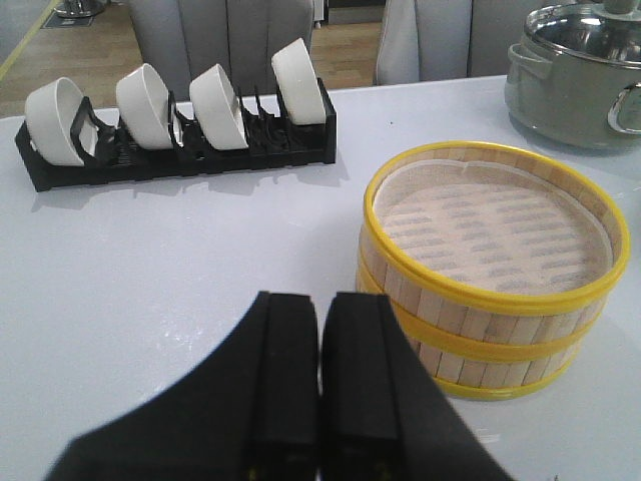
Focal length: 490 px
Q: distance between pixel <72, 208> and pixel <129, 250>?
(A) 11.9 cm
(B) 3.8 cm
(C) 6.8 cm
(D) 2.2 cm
A
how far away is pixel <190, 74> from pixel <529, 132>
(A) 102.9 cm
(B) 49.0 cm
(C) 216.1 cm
A
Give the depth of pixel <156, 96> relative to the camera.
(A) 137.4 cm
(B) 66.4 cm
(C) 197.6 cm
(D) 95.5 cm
B
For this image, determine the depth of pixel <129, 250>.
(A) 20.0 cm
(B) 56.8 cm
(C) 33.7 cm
B
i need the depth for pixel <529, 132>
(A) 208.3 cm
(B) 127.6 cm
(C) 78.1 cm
C
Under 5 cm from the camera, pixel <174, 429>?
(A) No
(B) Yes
A
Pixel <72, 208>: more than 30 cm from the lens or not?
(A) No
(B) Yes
B
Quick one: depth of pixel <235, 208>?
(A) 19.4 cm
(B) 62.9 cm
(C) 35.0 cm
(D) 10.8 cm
B
